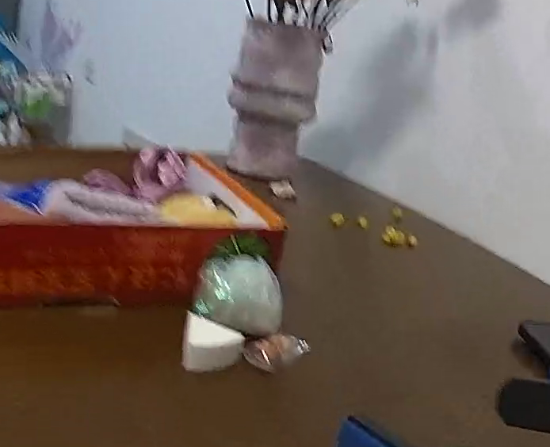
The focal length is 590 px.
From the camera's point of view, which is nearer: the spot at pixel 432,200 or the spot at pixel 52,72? The spot at pixel 432,200.
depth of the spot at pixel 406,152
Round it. Around 38 in.
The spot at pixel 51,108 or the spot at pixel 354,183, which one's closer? I'd say the spot at pixel 354,183.
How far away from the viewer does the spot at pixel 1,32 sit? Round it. Close to 93 in.
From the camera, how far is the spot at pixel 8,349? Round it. I'd estimate 14 in.
